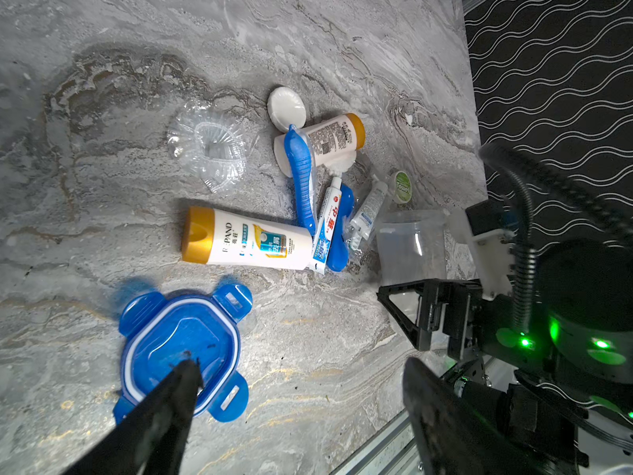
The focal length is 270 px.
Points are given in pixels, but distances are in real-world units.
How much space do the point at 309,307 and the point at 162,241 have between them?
0.157 m

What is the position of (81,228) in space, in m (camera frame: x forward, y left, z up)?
(0.171, 0.160, 0.006)

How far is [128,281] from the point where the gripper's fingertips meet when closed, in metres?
0.161

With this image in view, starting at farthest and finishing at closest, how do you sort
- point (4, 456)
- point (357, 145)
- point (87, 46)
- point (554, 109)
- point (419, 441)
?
point (554, 109) > point (357, 145) > point (87, 46) > point (4, 456) > point (419, 441)

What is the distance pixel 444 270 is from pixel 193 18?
474 mm

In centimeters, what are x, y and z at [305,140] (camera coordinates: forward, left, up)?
(24.2, 1.1, 8.4)

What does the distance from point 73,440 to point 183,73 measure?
0.262 metres

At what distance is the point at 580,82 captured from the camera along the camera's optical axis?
0.527 meters

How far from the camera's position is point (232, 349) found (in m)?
0.226

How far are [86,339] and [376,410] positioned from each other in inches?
12.52

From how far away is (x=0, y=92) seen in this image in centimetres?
14.8

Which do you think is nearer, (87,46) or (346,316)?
(87,46)

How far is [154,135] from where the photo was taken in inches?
7.95

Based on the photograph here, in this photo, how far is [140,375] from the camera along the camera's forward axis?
0.189 metres

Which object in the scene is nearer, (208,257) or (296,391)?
(208,257)

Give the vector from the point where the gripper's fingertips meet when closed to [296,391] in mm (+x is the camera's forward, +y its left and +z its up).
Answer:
(175, 16, -98)

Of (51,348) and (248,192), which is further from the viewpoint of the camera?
(248,192)

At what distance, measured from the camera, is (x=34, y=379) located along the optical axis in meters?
0.155

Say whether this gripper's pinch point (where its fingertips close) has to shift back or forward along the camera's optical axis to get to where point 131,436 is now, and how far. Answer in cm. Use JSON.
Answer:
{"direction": "back", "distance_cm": 4.0}

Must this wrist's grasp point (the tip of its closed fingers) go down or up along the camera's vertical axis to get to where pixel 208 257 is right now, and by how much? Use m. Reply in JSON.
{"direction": "up", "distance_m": 0.031}

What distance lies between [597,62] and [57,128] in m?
0.810

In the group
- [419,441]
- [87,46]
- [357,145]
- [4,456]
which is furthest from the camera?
[357,145]

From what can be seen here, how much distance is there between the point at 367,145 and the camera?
36.8 cm

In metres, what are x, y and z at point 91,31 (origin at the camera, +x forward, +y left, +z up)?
(0.178, 0.165, 0.141)

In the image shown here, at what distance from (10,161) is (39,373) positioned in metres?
0.123

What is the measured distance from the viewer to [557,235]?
57.6cm

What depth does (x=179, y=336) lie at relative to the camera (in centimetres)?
20.6
